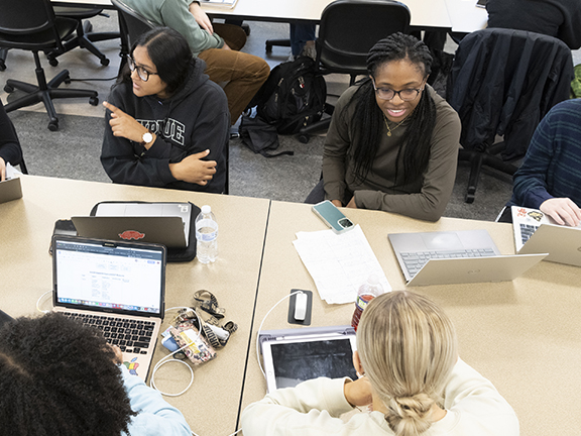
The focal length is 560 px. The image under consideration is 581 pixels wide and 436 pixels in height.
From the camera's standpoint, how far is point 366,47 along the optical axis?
3195 mm

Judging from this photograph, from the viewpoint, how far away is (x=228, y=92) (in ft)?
10.7

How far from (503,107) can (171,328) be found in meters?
2.20

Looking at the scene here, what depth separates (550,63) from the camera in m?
2.77

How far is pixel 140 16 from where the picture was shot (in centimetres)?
282

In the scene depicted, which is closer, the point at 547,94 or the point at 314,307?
the point at 314,307

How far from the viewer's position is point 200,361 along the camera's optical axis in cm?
146

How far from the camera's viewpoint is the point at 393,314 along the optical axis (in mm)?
1087

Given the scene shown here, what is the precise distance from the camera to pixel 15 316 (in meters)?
1.54

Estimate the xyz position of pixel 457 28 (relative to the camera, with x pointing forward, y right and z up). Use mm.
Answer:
(3227, 928, 1061)

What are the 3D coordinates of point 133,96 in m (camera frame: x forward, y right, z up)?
(2.11, -0.61, 0.47)

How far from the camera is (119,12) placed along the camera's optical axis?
2956 mm

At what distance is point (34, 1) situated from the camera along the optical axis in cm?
297

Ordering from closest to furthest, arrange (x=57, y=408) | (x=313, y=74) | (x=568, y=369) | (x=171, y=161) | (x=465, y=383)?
(x=57, y=408), (x=465, y=383), (x=568, y=369), (x=171, y=161), (x=313, y=74)

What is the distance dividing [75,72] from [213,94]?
2288 millimetres

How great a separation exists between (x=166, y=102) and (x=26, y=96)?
1.91 m

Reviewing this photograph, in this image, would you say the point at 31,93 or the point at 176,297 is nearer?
the point at 176,297

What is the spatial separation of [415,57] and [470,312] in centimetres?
87

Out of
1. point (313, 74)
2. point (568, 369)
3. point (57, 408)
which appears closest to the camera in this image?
point (57, 408)

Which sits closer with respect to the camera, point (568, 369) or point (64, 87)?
point (568, 369)

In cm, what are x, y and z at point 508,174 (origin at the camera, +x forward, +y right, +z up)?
(332, 124, 25)

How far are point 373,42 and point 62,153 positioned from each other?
194cm

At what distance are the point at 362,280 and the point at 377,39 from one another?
1.85 metres
